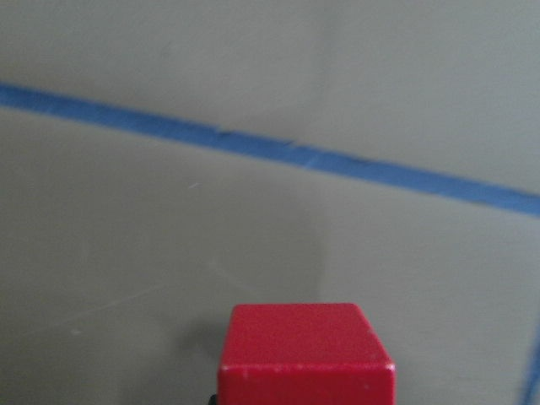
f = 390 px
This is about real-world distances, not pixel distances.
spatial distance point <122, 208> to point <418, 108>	13.3 centimetres.
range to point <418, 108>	16.5 centimetres.
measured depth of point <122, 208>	17.0 centimetres.
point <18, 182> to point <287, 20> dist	13.3 centimetres.
